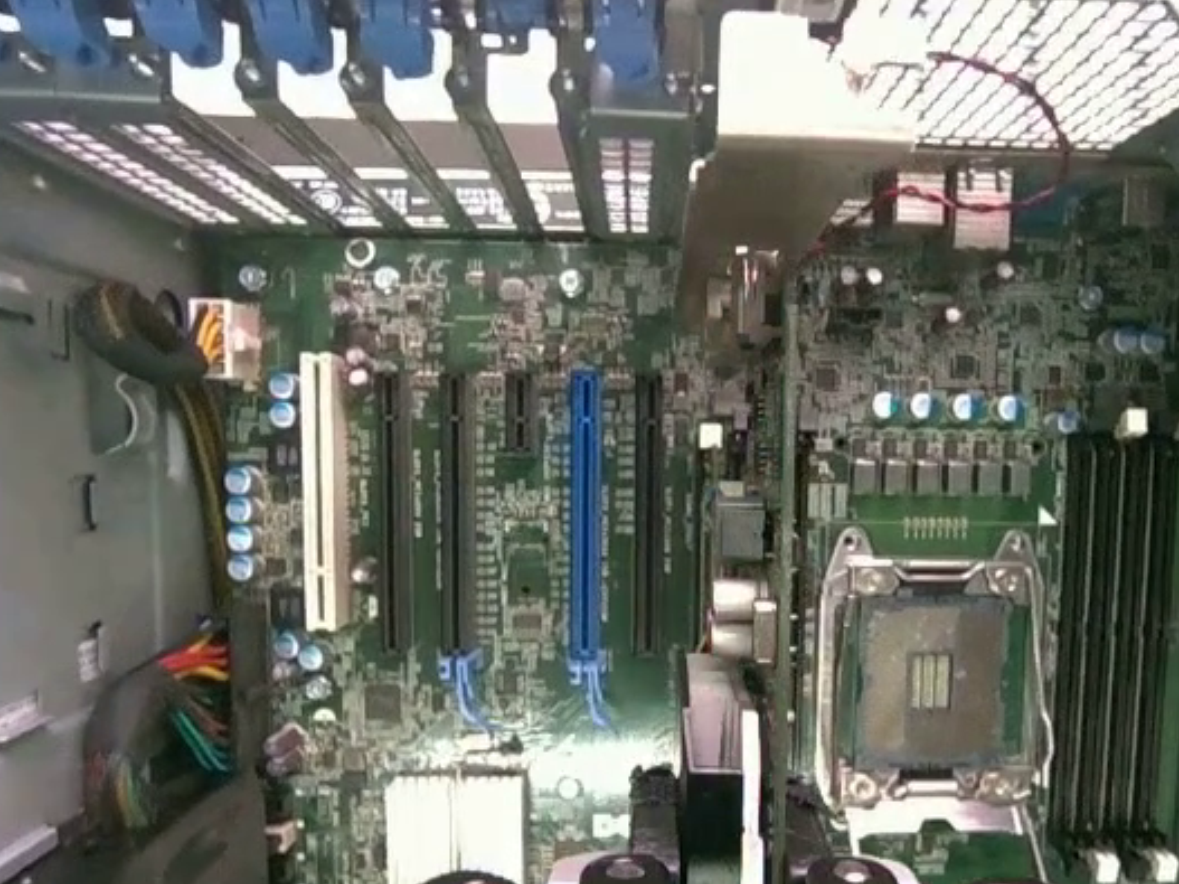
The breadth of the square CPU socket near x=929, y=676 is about 51 mm.
